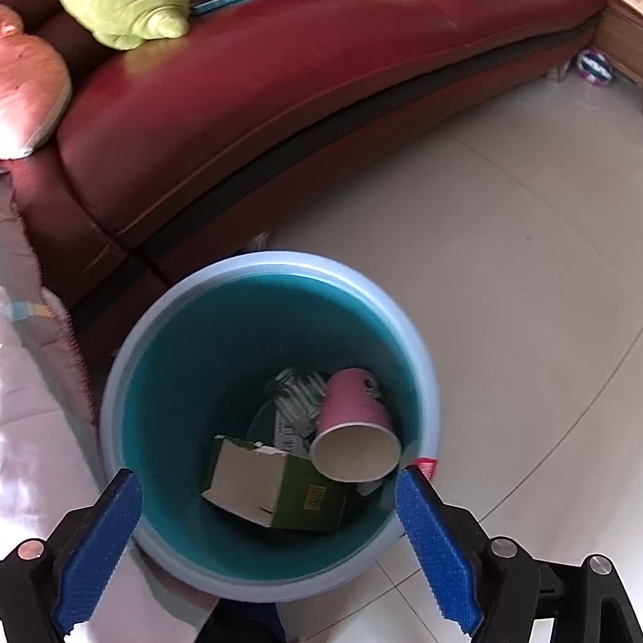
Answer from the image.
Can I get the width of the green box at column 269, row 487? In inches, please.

about 2.5 inches

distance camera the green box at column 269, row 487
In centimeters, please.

about 29.7 centimeters

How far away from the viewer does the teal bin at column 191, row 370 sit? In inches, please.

about 13.1 inches

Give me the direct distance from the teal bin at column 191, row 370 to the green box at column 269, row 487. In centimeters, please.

about 12.3 centimeters

